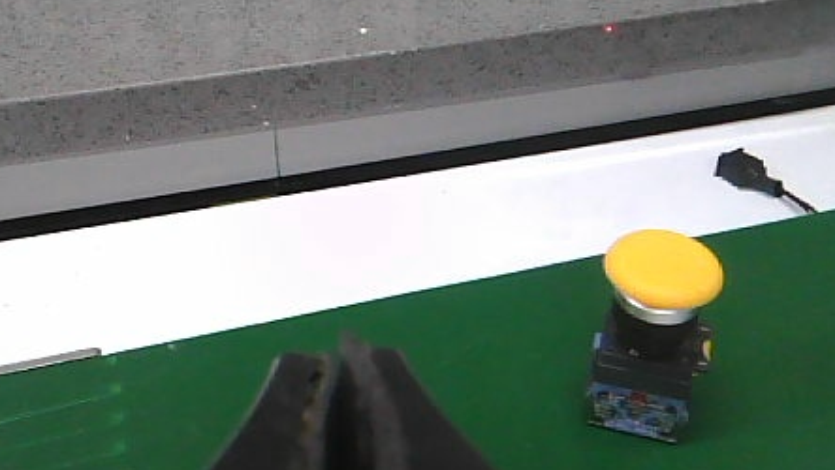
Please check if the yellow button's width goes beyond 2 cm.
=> yes
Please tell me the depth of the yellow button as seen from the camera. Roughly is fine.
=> The camera is 32 cm from the yellow button.
